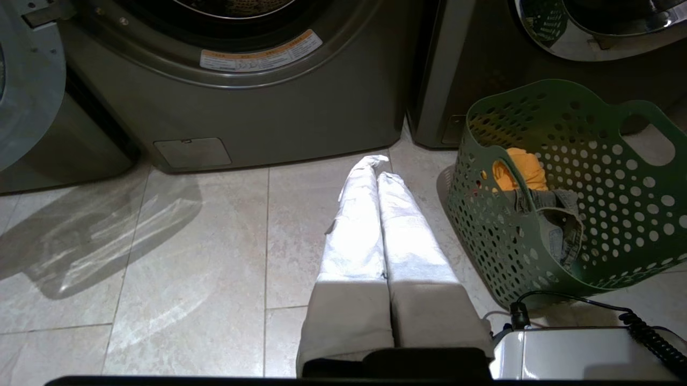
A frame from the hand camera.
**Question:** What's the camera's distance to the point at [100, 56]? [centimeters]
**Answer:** 61.6 centimeters

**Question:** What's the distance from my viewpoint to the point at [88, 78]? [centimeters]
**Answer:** 65.5 centimeters

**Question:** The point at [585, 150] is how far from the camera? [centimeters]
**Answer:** 70.1 centimeters

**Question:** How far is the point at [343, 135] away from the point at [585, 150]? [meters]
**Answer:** 0.527 meters

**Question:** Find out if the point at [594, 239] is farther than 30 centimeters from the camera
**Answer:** yes

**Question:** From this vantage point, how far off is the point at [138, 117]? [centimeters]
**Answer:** 74.7 centimeters

